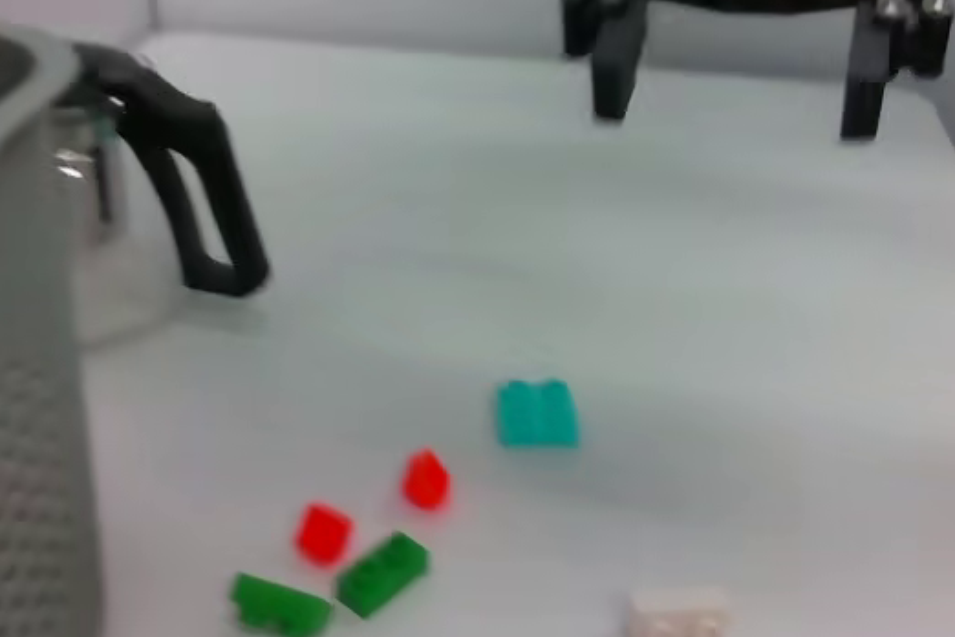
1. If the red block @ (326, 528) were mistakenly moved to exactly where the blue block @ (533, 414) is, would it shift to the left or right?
right
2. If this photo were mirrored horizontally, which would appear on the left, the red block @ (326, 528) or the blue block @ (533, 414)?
the blue block
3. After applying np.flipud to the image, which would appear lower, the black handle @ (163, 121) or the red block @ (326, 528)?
the black handle
